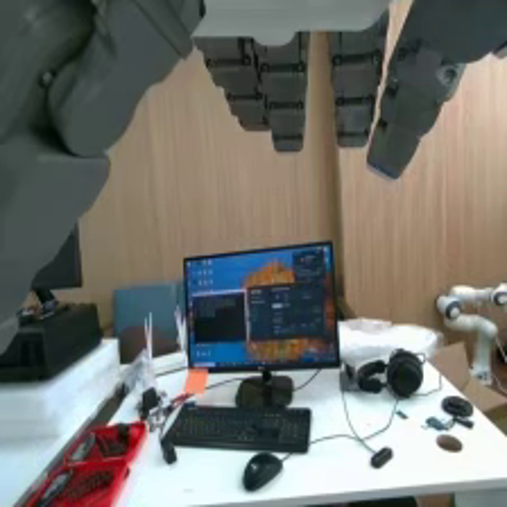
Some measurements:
The monitor at (270,311) has a width of 529 mm.
Looking through the camera, the monitor at (270,311) is about 1094 mm away.
